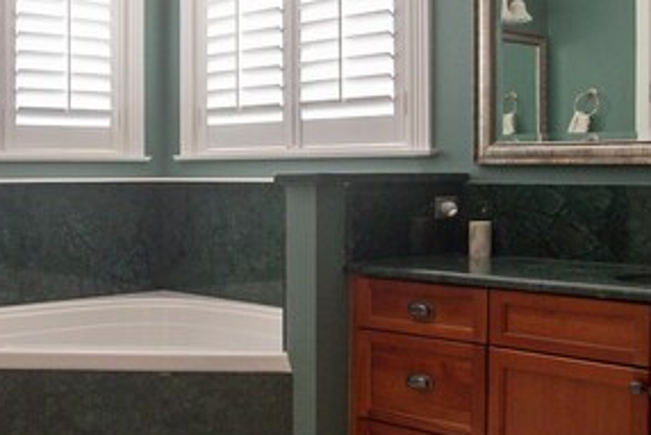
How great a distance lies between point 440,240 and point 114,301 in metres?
1.59

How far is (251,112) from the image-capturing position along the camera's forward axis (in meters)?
4.26

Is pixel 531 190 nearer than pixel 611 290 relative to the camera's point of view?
No

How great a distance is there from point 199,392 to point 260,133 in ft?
4.80

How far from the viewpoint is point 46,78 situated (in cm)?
417

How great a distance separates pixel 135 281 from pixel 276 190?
859 mm

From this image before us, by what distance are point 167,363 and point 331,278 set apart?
0.56m

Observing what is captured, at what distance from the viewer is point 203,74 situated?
4452mm

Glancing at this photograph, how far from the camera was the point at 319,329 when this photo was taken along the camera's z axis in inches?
122

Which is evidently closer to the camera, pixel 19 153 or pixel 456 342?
pixel 456 342

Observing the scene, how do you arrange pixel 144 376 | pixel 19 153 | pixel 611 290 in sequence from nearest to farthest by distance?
pixel 611 290 → pixel 144 376 → pixel 19 153

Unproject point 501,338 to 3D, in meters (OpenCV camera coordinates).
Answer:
(0.47, 0.33, 2.83)

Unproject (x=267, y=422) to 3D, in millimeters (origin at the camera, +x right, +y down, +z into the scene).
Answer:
(-180, 623, 3110)

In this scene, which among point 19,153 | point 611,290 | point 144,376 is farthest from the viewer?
point 19,153

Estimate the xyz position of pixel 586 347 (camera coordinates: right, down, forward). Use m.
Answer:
(0.65, 0.33, 2.66)

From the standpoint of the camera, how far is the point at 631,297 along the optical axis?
255 centimetres

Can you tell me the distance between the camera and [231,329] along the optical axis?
13.8 feet

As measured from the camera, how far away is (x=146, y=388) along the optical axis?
3.07m

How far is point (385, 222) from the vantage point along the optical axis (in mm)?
3304

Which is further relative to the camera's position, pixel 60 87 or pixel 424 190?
pixel 60 87

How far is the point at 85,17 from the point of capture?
4.31 metres

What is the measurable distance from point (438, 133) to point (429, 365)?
99cm

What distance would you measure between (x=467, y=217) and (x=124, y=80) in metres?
1.78
